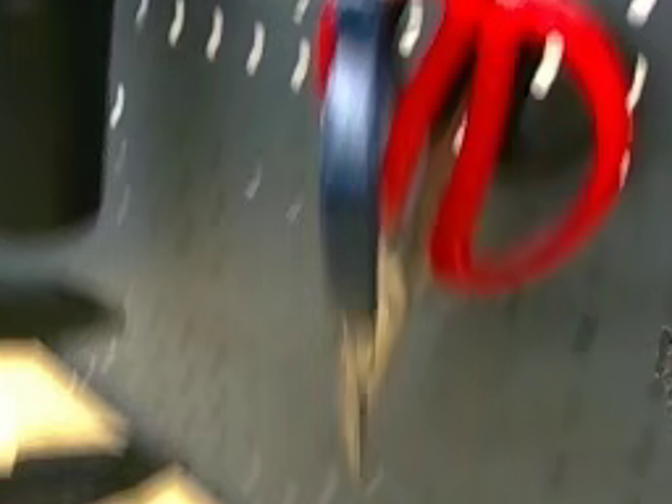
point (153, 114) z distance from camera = 41.5 cm
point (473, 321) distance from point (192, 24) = 15.2 cm
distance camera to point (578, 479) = 30.1 cm
